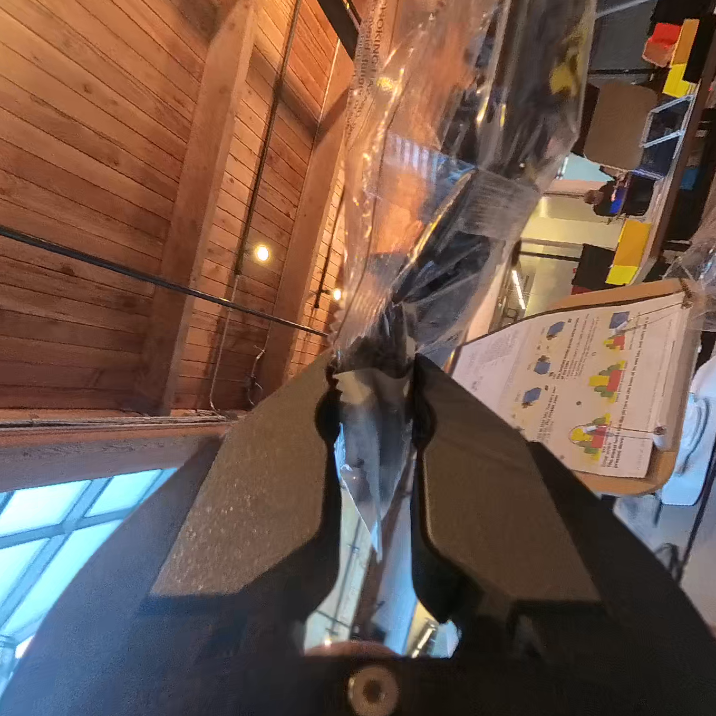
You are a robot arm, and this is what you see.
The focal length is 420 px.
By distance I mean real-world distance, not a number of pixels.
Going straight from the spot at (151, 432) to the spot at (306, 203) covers 251.5 centimetres.
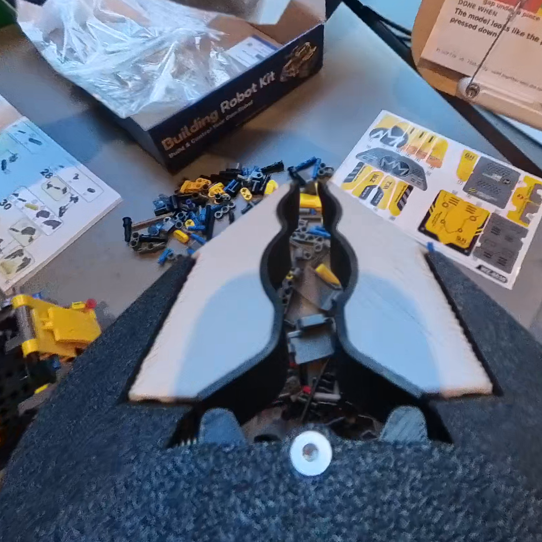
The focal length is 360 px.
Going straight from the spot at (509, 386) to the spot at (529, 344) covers 1.2 centimetres.
